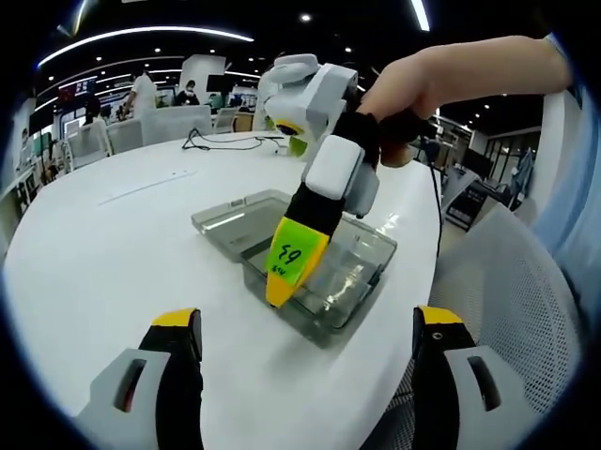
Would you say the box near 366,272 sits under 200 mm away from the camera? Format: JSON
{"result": false}
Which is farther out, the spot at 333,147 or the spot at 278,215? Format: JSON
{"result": "spot at 278,215"}
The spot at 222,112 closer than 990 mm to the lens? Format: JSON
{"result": false}
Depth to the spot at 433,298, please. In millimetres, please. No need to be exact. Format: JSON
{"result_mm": 257}
